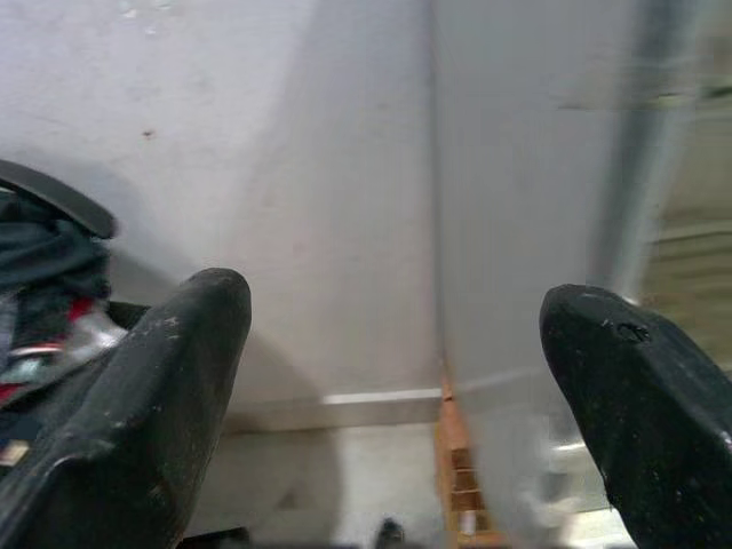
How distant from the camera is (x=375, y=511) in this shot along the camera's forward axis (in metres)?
0.850

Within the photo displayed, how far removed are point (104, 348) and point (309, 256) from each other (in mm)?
340

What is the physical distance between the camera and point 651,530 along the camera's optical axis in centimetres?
6.7

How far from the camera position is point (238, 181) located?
2.304 feet

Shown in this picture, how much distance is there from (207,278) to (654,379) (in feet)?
0.256

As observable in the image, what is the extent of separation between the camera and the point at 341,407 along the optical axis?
95.0 cm

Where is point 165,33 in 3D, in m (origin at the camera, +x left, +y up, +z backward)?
(0.258, 0.309, -0.592)

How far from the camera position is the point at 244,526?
851mm

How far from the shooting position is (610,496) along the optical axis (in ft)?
0.250

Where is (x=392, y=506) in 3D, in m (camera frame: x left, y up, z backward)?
(-0.049, -0.428, -0.854)

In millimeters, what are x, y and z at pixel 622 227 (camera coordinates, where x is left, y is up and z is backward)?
(-131, 24, -235)

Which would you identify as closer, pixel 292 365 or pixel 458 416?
pixel 458 416

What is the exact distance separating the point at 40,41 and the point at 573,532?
0.832m

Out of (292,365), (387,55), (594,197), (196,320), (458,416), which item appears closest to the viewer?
(196,320)

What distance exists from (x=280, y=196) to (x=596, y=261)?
546mm

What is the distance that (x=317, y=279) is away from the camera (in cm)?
81.2

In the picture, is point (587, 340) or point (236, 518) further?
point (236, 518)

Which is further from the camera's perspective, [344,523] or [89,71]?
[344,523]

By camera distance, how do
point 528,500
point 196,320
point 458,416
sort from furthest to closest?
point 458,416
point 528,500
point 196,320

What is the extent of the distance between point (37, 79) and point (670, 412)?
2.597 feet

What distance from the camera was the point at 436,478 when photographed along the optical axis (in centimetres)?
88.1

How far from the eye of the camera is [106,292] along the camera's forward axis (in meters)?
0.597

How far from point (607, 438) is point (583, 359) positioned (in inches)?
0.54
